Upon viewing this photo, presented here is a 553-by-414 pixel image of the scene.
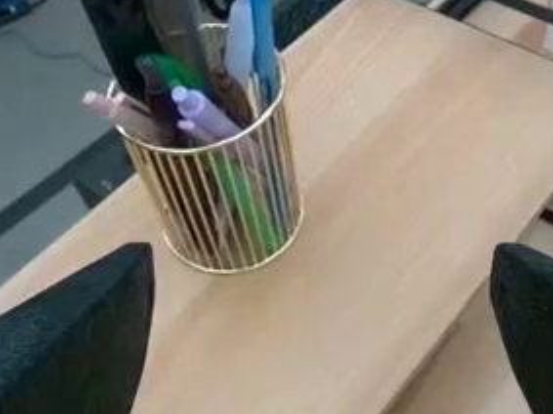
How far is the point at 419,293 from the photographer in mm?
315

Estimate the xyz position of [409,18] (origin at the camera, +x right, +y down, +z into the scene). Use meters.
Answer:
(0.092, -0.130, 0.430)

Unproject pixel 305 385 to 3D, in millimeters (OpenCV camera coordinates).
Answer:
(13, 81, 296)

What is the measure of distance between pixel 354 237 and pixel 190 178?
0.105m

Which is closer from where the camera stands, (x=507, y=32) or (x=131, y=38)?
(x=131, y=38)

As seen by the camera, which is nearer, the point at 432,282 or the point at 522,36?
the point at 432,282

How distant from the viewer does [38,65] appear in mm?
1971

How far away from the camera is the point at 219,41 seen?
0.290 meters

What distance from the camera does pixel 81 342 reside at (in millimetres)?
76

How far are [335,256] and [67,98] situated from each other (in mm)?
1708

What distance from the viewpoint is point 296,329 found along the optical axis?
0.313 metres

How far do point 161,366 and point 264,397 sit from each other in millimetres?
53

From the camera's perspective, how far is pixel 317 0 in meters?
1.095

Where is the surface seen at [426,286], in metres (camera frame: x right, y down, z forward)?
(0.074, 0.039, 0.317)

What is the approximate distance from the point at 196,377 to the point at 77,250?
0.335 feet

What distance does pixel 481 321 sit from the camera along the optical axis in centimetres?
45.8

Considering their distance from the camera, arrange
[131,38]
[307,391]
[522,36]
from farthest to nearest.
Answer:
[522,36], [307,391], [131,38]

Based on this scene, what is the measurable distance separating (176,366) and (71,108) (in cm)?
166.9

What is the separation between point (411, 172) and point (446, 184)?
0.020 metres

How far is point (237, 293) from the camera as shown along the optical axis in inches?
12.89

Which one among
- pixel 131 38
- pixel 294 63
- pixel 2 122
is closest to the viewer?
pixel 131 38

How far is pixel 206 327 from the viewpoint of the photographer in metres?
0.319

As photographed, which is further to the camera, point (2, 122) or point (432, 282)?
point (2, 122)
